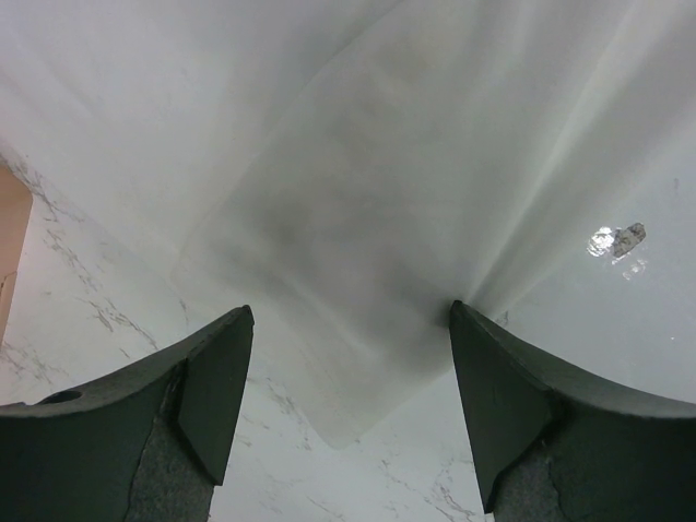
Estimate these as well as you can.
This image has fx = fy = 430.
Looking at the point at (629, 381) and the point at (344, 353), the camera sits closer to the point at (629, 381).
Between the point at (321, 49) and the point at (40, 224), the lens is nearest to the point at (321, 49).
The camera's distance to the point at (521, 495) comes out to 3.4 inches.
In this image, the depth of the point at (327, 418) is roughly 8.0 inches.
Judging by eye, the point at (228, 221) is 6.7 inches from the camera.
